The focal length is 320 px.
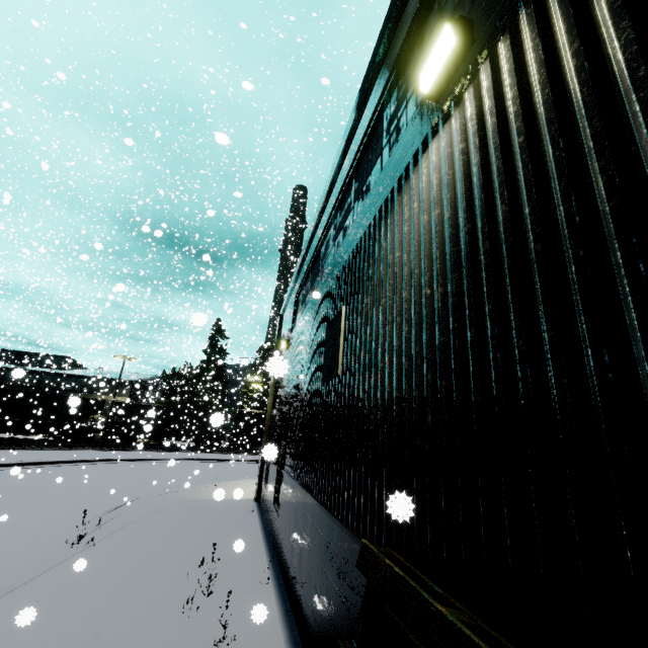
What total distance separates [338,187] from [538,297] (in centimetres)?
578

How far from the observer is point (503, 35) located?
2.02 meters

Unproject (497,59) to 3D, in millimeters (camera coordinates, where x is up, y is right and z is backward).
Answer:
(1666, 1093, -2039)

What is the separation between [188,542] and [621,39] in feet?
32.6

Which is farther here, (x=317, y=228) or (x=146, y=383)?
(x=146, y=383)

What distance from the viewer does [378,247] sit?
369cm

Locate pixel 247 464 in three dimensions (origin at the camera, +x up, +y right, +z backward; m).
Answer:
(-12.41, -6.76, -28.67)

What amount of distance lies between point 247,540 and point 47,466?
1718 cm

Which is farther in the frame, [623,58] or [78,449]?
[78,449]

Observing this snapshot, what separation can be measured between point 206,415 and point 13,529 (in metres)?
32.6

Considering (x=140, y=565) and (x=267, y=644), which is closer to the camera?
(x=267, y=644)

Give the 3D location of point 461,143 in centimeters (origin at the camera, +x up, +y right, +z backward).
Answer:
(129, 98, -231)

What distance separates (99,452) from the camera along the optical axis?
84.9ft

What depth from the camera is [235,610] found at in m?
4.93

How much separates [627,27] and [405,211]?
1874 mm

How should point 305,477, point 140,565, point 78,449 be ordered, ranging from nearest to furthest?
1. point 305,477
2. point 140,565
3. point 78,449

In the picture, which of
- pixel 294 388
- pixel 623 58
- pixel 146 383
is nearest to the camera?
pixel 623 58

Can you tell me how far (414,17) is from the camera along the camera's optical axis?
12.2 ft

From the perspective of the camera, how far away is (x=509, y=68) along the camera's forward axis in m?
1.91

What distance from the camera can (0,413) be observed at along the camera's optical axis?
27.1 meters

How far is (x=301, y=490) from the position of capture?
18.7 ft

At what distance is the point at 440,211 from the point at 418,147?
0.98m

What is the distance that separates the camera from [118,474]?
17844 millimetres
